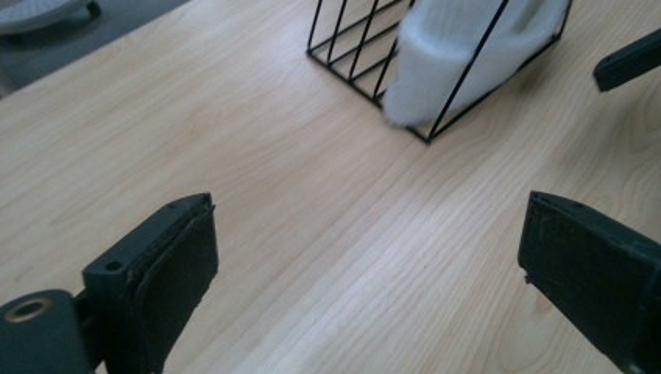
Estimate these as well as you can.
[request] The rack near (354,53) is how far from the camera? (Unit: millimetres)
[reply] approx. 334 millimetres
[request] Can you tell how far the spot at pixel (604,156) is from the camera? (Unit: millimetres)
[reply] approx. 252 millimetres
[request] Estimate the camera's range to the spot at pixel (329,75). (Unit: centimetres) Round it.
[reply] approx. 32 centimetres
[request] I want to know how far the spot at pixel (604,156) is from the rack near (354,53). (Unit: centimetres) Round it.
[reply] approx. 23 centimetres
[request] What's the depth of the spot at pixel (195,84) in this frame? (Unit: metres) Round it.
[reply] approx. 0.33 metres
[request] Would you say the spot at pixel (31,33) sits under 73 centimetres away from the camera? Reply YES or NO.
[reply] NO
